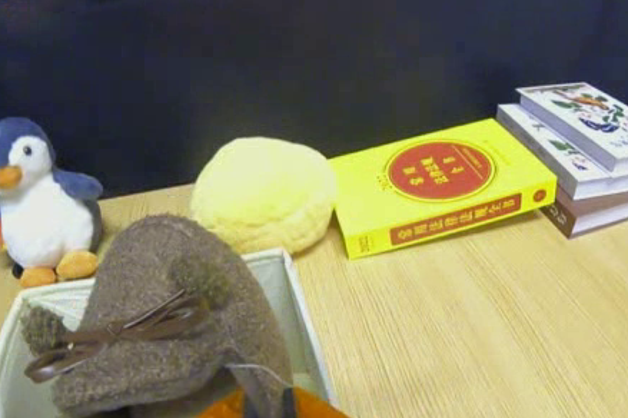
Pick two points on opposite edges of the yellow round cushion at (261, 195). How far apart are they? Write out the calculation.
True size ~ 14.8 cm
Edges: (196, 182), (333, 211)
Size in pixels = sqrt((333 - 196)**2 + (211 - 182)**2) = 140 px
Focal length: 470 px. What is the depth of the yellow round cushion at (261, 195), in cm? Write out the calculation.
Depth = focal length * true size / size in pixels = 470 * 14.8 / 140 = 49.7 cm
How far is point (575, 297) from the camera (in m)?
0.41
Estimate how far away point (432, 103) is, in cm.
73.4
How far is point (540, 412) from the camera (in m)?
0.30
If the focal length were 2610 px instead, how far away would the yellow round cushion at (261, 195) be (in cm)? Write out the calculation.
Depth = focal length * true size / size in pixels = 2610 * 14.8 / 140 = 275.9 cm
